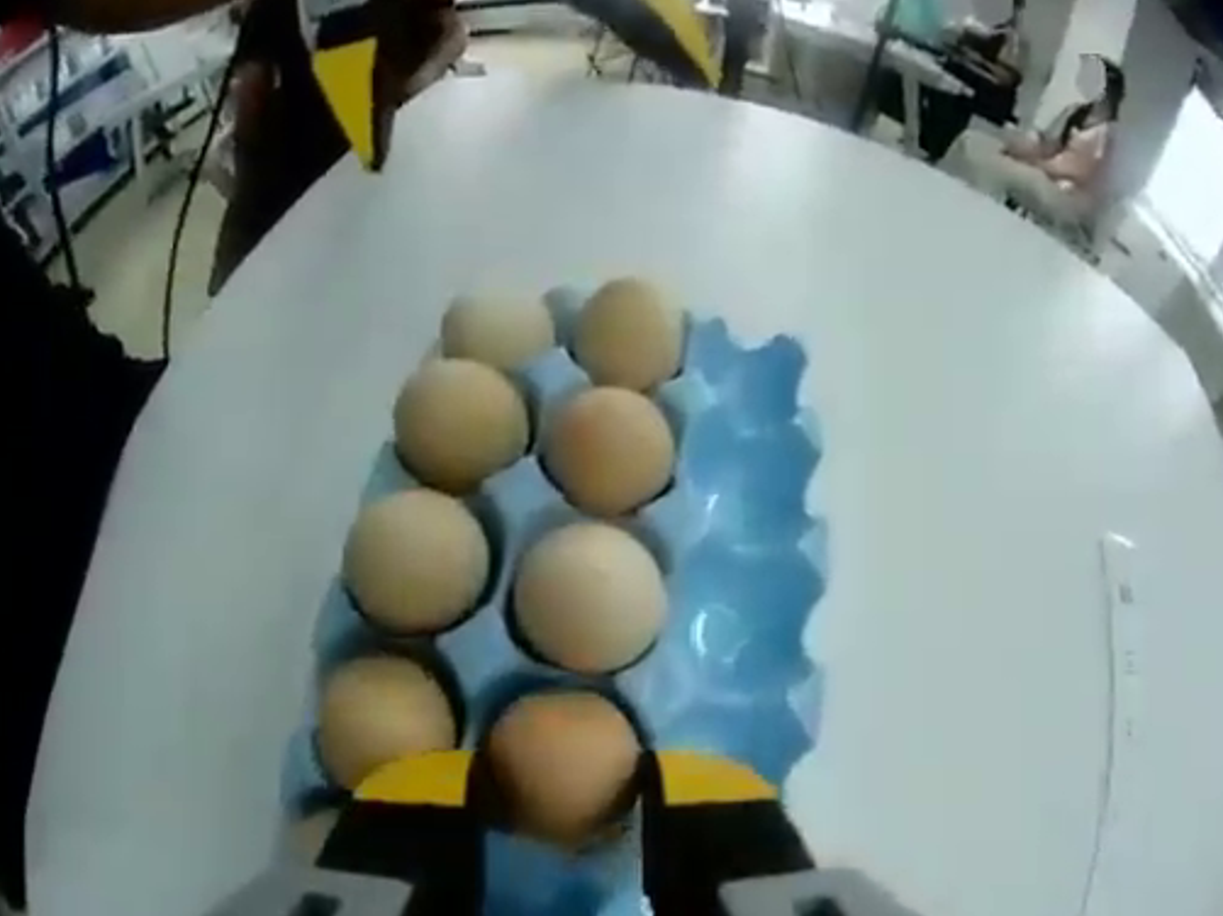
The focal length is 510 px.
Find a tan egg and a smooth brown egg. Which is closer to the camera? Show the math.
Tan egg: at (610, 449), depth ≈ 14.1 cm
Smooth brown egg: at (388, 715), depth ≈ 11.0 cm
Depths: 11.0 < 14.1
Answer: smooth brown egg
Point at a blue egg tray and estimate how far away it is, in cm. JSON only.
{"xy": [729, 685], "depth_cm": 13.6}
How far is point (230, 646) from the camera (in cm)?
16.4
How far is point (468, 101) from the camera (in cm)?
37.7
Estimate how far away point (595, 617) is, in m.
0.119
